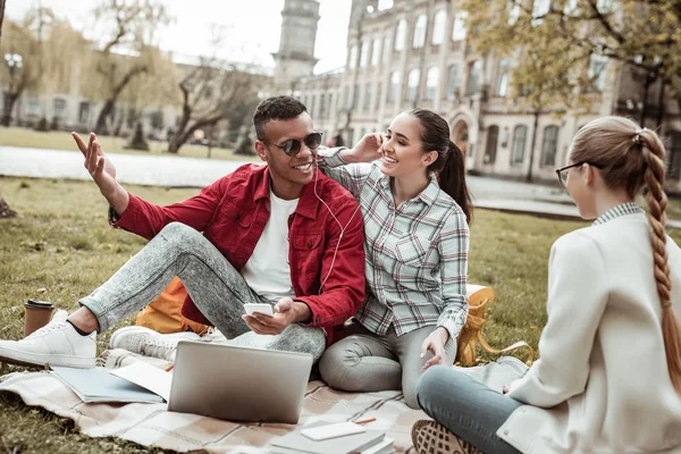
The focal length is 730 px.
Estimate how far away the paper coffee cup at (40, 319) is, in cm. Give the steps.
Edge pixels: (28, 299), (28, 335)
Physical span: about 18.8 cm
Span in the image = 335 - 299 = 36 px
Distance from the camera = focal length * physical span / span in the image = 730 * 18.8 / 36 = 381.2 cm
